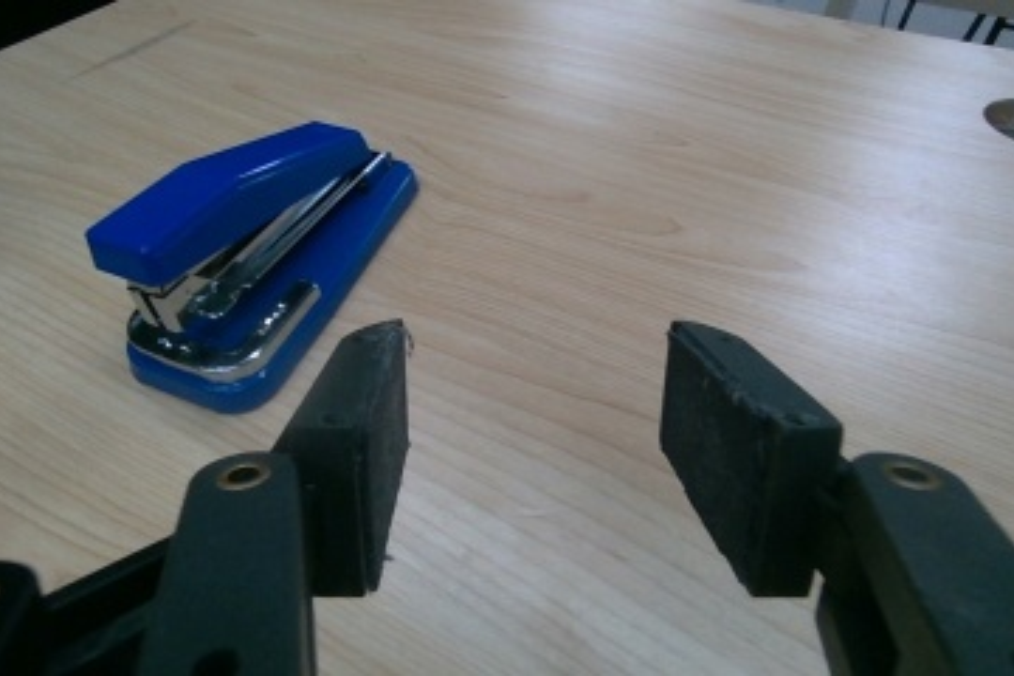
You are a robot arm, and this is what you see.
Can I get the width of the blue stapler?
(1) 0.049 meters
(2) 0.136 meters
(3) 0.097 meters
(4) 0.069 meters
4
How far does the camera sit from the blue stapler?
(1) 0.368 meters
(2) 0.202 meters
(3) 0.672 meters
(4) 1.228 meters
2
